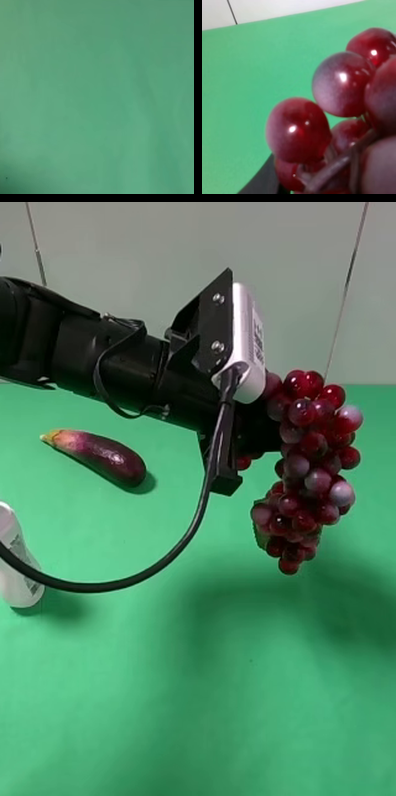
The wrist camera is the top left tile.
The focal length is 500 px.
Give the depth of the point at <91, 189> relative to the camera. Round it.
40cm, roughly.

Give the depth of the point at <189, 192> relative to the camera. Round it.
39cm, roughly.

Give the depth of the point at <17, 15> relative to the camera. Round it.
57cm, roughly.

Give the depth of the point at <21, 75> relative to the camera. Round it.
50cm, roughly.

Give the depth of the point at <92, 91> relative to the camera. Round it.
48cm, roughly.

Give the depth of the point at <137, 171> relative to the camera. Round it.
41cm, roughly.

